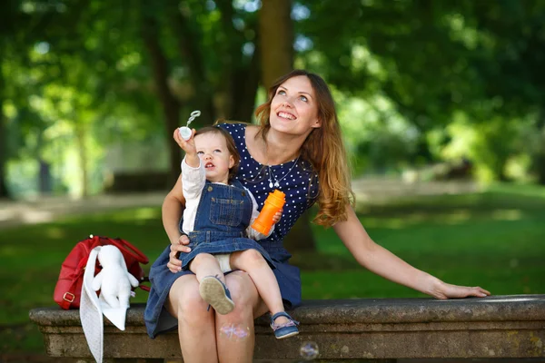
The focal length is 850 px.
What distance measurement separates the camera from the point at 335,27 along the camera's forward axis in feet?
41.6

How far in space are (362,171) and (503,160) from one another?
14776 millimetres

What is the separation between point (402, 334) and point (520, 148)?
123 ft

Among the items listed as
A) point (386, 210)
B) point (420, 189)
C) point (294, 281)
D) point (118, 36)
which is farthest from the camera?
point (420, 189)

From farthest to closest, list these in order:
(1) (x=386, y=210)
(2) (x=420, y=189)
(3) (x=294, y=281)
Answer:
(2) (x=420, y=189), (1) (x=386, y=210), (3) (x=294, y=281)

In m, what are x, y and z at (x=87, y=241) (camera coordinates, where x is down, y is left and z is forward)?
(0.30, 0.92, 4.22)

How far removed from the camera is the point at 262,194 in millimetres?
4352

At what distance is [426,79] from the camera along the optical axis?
15227 millimetres

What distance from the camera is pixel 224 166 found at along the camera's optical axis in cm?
418

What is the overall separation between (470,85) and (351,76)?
2.80m

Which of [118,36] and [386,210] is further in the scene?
[386,210]

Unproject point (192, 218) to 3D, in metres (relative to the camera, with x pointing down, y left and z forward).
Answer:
(0.18, 0.39, 4.06)

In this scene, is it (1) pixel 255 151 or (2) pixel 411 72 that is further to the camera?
(2) pixel 411 72

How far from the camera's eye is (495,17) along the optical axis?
1555 centimetres

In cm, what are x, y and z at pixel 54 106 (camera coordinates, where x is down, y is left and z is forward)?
(-212, 618, 2391)

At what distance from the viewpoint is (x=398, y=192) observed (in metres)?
32.6

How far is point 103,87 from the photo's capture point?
21.2 meters

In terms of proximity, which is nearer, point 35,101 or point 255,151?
point 255,151

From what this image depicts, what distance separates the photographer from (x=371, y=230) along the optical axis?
16.1 meters

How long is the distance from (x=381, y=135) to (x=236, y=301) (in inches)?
1820

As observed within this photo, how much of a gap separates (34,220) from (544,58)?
13.5 m

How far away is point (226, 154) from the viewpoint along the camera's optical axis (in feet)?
13.8

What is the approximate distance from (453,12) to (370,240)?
10.5 metres
